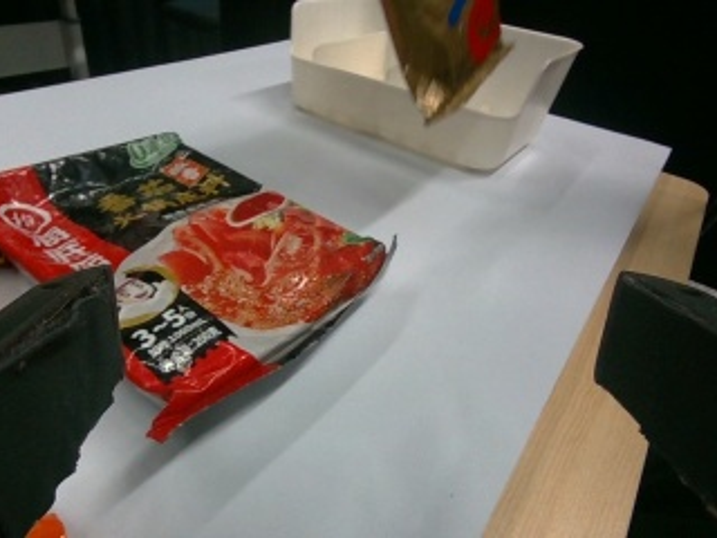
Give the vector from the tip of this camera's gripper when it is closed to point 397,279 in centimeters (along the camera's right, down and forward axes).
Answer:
(2.3, -0.2, 17.0)

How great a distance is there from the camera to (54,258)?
217 mm

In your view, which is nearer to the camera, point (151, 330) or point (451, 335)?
point (151, 330)

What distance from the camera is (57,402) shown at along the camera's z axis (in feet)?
0.211

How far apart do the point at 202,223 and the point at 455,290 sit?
145mm

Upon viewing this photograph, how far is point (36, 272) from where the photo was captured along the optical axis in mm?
207

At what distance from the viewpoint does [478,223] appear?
1.150 feet

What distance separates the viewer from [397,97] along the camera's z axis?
0.406m

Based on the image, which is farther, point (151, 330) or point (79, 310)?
point (151, 330)

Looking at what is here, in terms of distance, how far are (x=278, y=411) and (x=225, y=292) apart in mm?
54

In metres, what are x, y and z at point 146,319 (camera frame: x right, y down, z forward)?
(-0.081, 0.019, 0.179)

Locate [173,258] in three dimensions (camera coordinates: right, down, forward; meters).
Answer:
(-0.083, -0.005, 0.211)

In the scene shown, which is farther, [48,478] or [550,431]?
[550,431]

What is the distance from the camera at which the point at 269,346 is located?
7.26 inches

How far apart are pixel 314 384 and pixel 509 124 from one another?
0.881 ft

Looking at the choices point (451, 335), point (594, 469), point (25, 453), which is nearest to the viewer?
point (25, 453)

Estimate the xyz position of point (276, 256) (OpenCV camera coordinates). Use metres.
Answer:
(-0.039, -0.006, 0.227)

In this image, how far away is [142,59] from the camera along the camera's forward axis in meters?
2.340

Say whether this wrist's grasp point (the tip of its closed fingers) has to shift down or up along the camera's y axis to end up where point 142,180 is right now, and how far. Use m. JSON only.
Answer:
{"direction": "up", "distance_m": 0.064}

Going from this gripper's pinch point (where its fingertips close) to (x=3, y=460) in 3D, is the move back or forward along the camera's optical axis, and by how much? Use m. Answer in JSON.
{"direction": "back", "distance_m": 0.060}

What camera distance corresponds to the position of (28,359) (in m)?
0.058

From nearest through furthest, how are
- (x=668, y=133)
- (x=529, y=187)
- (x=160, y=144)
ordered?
(x=160, y=144)
(x=529, y=187)
(x=668, y=133)

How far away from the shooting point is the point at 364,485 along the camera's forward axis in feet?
0.589

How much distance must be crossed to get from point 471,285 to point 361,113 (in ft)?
0.716

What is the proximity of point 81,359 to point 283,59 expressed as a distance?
2.041 ft

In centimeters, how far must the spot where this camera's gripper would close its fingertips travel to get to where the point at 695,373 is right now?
6.5

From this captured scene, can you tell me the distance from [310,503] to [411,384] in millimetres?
73
